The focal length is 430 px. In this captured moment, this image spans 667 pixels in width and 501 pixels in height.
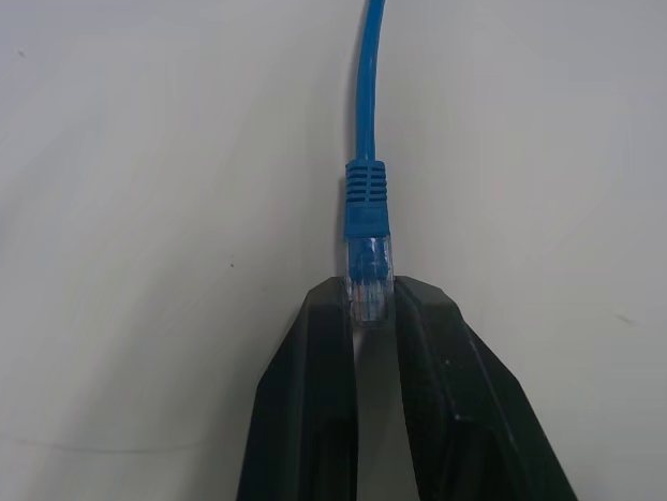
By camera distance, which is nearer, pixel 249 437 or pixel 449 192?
pixel 249 437

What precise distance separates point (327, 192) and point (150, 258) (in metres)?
0.05

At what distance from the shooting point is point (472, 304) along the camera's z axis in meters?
0.10

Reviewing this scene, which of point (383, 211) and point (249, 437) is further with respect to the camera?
point (383, 211)

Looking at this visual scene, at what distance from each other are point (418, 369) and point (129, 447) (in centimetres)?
6.3

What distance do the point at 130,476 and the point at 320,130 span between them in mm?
94

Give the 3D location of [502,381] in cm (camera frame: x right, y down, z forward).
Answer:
(2.6, 2.0, 6.5)

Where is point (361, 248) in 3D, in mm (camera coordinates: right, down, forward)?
(6, 0, 94)

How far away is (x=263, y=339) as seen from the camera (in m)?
0.10

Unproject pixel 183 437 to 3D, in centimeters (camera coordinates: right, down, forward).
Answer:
(-3.1, 3.9, 8.8)

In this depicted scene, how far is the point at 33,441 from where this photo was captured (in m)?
0.09

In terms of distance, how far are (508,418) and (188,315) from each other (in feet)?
0.23

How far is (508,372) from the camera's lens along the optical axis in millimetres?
68

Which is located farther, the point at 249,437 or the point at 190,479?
the point at 190,479

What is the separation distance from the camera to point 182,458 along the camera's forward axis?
86 millimetres

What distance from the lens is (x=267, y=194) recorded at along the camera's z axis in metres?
0.11

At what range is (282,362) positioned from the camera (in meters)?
0.07

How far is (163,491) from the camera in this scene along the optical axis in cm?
8.4

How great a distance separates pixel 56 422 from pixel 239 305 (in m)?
0.04

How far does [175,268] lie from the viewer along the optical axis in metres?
0.10
